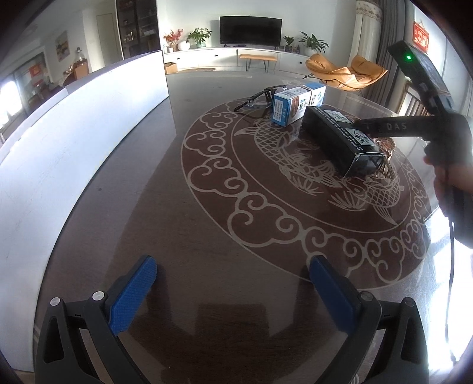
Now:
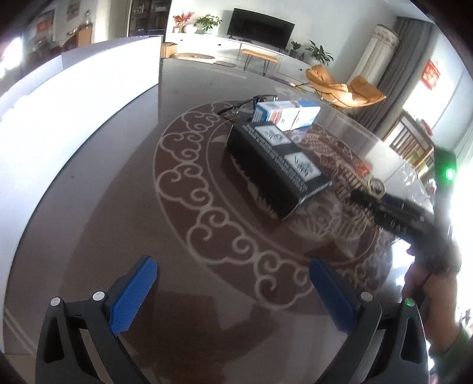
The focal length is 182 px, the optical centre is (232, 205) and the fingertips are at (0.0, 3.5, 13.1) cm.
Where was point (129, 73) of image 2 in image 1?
[139, 88]
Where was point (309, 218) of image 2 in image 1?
[345, 191]
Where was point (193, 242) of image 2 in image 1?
[235, 229]
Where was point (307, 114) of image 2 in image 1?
[318, 96]
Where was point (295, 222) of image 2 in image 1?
[333, 196]
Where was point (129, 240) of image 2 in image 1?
[168, 236]
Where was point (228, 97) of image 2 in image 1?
[240, 96]
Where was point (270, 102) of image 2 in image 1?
[285, 91]
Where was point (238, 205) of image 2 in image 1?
[274, 187]
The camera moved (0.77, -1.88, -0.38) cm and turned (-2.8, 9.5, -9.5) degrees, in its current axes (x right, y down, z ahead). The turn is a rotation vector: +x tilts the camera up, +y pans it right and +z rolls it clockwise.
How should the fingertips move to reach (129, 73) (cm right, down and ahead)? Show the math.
Same point in image 1: (139, 88)
Lens distortion: too large to triangulate
Depth ≈ 17.7 cm
Right of the camera ≈ -14.6 cm
Down from the camera ≈ -18.7 cm
Offset = (right, down, depth) − fingertips = (-14.6, -18.7, 17.7) − (0.0, 3.5, 13.1) = (-14.6, -22.2, 4.6) cm
Is that point where the fingertips would close? no
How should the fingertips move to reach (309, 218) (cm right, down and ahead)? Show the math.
Same point in image 1: (345, 191)
Lens distortion: noticeable, but triangulation still works here
With the camera's turn undone = (345, 191) rotated by (2.8, -9.5, 9.5) degrees = (308, 199)
Disparity in y = 199 − 218 = -19 px
Pixels from centre = 199 − 205 = -6 px
Depth = (focal length × move down − pixels from centre × move ahead) / disparity = (182 × (-1.88) − (-6) × (-0.38)) / (-19) = (-342.16 − 2.28) / (-19) = -344.44 / (-19) = 18.1 cm
Right of the camera ≈ 8.2 cm
Down from the camera ≈ 1.4 cm
Offset = (right, down, depth) − fingertips = (8.2, 1.4, 18.1) − (0.0, 3.5, 13.1) = (8.2, -2.1, 5.0) cm
Is that point where the fingertips would close? no
